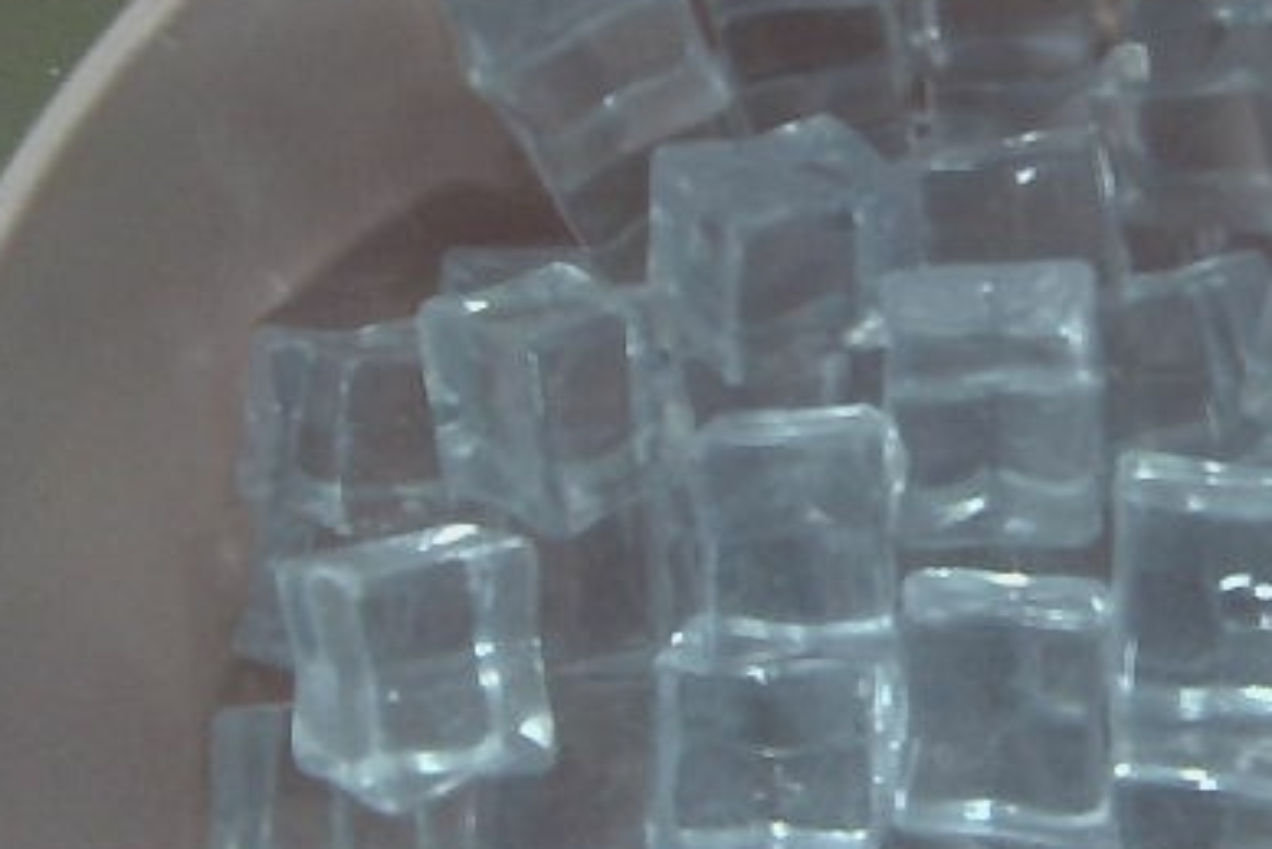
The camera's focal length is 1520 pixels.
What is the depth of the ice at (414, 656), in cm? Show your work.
Real size ≈ 2.7 cm
Opposite edges: (402, 536), (428, 797)
Size in the image = √((428 - 402)² + (797 - 536)²) = 262 px
Depth = focal length · real size / size in the image = 1520 · 2.7 / 262 = 15.7 cm
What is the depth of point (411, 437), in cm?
16.3
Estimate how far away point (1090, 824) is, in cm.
15.9
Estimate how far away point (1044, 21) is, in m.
0.164
